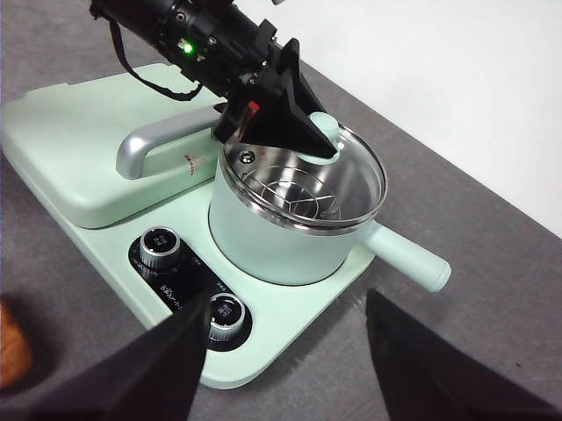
**Question:** Is the lid located at 301,192 to the gripper's left or to its right?
**Answer:** Right

**Question:** Estimate how much forward motion is left before the fingertips draw even with the lid located at 301,192. Round it. Spell it out.
**Answer:** Twenty-eight centimetres

